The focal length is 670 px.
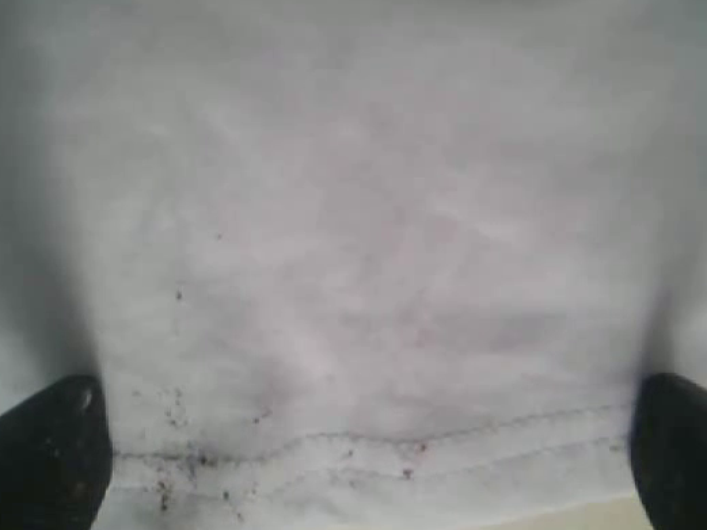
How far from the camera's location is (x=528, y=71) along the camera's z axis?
0.348ft

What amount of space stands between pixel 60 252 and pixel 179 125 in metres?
0.030

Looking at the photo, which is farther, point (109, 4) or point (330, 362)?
point (330, 362)

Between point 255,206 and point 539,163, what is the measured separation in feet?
0.158

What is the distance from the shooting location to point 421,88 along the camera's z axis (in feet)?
0.351

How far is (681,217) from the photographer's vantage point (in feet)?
0.375

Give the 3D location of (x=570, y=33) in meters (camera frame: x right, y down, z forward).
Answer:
(0.034, -0.037, 0.104)

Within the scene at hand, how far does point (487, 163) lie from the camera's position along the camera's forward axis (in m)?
0.111

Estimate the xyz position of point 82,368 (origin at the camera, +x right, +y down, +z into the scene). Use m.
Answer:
(-0.048, 0.018, 0.122)

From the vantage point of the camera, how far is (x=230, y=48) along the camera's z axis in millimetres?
105

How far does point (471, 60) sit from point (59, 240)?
75mm

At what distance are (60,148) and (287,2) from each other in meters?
0.044

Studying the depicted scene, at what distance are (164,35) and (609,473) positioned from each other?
0.368 feet

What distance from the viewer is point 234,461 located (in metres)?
0.128

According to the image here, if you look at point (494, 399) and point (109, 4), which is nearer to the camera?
point (109, 4)

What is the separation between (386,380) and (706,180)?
0.065 m

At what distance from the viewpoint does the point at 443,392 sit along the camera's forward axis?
0.125m

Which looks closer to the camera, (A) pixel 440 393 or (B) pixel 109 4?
(B) pixel 109 4

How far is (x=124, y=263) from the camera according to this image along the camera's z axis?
116 mm

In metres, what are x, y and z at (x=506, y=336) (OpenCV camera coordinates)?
(0.028, 0.013, 0.121)

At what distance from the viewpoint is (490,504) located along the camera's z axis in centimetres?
13.2
